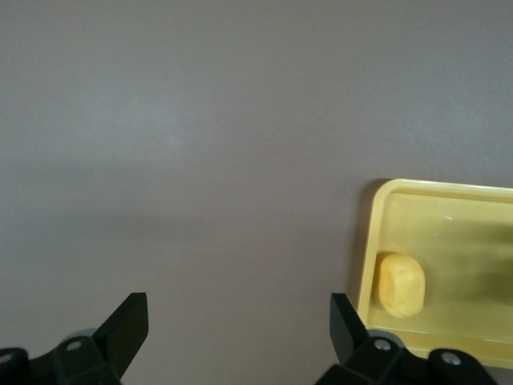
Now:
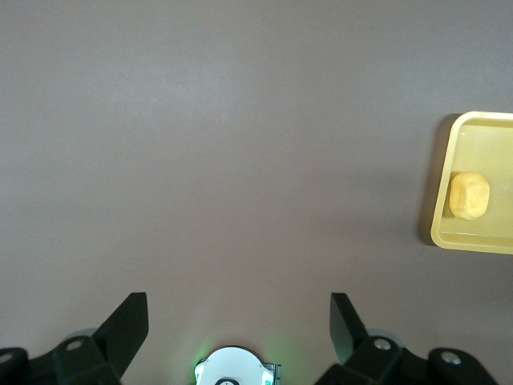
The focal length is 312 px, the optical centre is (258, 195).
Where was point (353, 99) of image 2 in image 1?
[253, 157]
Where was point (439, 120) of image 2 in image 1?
[364, 186]
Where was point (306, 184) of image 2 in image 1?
[199, 260]
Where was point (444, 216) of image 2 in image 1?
[374, 305]
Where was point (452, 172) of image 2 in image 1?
[380, 253]
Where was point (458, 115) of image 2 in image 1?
[384, 180]
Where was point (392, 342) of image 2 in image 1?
on the gripper
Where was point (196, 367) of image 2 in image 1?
out of view
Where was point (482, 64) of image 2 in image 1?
[411, 119]
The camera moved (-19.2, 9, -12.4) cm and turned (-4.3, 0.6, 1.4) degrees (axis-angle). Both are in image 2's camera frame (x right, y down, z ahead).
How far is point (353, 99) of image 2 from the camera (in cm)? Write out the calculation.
In image 1: (253, 157)
Lens distortion: small
Corrected for the turn = (253, 157) rotated by (4.3, -0.6, -1.4) degrees = (248, 133)
Parallax in x = 248 − 353 = -105 px
Pixels from centre = 248 − 258 = -10 px
Depth = (focal length × move right − pixels from centre × move ahead) ÷ parallax = (312 × (-19.2) − (-10) × (-12.4)) ÷ (-105) = (-5990.4 − 124) ÷ (-105) = -6114.4 ÷ (-105) = 58.2 cm
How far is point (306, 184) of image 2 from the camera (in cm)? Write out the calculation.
In image 1: (199, 260)
Lens distortion: small
Corrected for the turn = (199, 260) rotated by (4.3, -0.6, -1.4) degrees = (198, 237)
Parallax in x = 198 − 306 = -108 px
Pixels from centre = 198 − 258 = -60 px
Depth = (focal length × move right − pixels from centre × move ahead) ÷ parallax = (312 × (-19.2) − (-60) × (-12.4)) ÷ (-108) = (-5990.4 − 744) ÷ (-108) = -6734.4 ÷ (-108) = 62.4 cm
